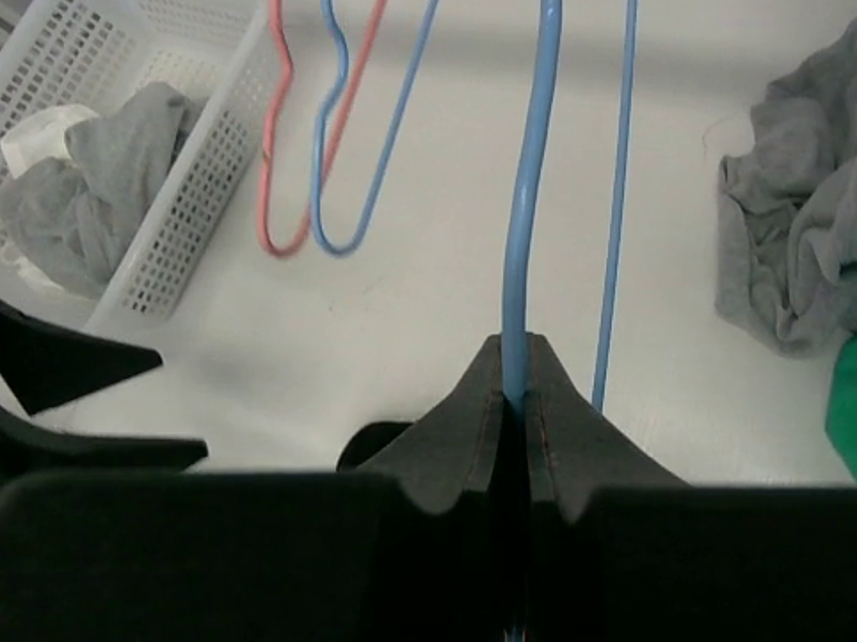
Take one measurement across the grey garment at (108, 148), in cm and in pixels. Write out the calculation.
Real size ≈ 19.2 cm
Edges: (37, 265), (147, 86)
Size in pixels = √((147 − 37)² + (265 − 86)²) = 210 px
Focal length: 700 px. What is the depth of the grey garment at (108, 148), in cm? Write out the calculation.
Distance from the camera = focal length × real size / size in pixels = 700 × 19.2 / 210 = 64.0 cm
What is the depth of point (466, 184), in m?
0.603
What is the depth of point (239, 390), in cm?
59.4
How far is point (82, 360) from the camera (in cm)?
41.9
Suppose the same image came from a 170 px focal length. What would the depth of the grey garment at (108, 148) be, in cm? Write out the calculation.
Distance from the camera = focal length × real size / size in pixels = 170 × 19.2 / 210 = 15.5 cm
